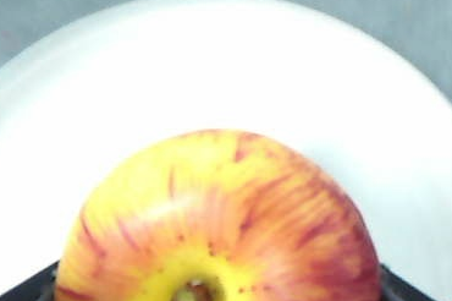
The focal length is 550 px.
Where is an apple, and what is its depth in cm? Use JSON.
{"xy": [218, 278], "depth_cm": 10.2}
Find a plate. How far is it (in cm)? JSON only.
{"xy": [141, 72], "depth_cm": 20.3}
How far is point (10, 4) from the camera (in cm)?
22.3
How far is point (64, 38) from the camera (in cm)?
19.7
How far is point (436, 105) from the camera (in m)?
0.194
